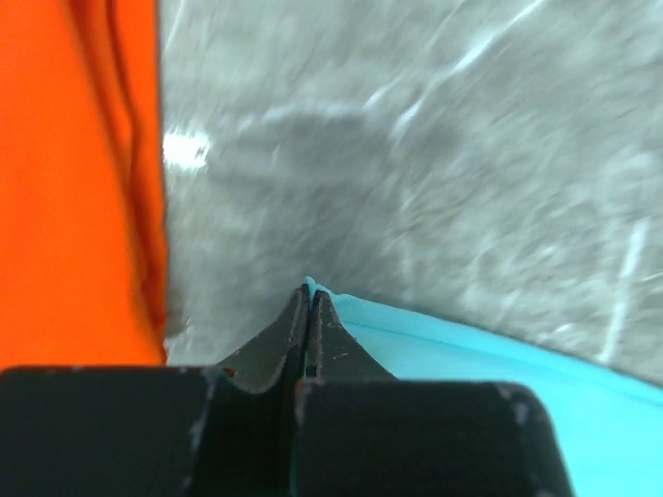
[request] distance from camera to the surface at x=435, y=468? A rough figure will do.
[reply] 3 centimetres
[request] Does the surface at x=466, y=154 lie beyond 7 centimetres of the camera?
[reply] yes
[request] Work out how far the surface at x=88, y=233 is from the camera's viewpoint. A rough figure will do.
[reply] 12 centimetres
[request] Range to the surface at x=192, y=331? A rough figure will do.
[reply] 17 centimetres
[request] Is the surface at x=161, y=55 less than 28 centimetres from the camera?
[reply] yes
